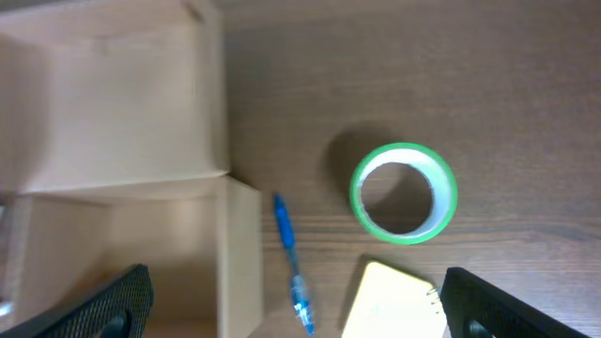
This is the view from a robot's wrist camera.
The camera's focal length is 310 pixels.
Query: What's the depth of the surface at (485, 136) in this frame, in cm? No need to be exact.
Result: 31 cm
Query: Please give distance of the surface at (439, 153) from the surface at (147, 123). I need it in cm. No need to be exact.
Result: 28 cm
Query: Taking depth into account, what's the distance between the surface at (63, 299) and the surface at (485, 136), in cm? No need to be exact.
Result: 45 cm
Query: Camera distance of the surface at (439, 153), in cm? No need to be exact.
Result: 32 cm
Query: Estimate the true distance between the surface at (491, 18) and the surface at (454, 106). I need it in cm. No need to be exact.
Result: 11 cm
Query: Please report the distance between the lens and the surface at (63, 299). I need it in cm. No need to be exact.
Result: 29 cm
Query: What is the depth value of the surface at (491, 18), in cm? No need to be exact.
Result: 33 cm
